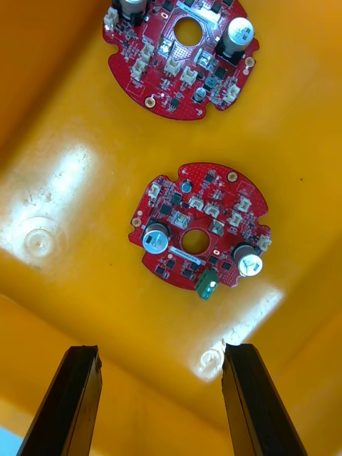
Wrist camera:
Prompt: How far into the scene is the round red circuit board, counting from the camera? A rough figure will do.
Response: around 7 in

Prompt: Tell me how wide the round red circuit board is. A rough figure will do.
Response: around 4 in

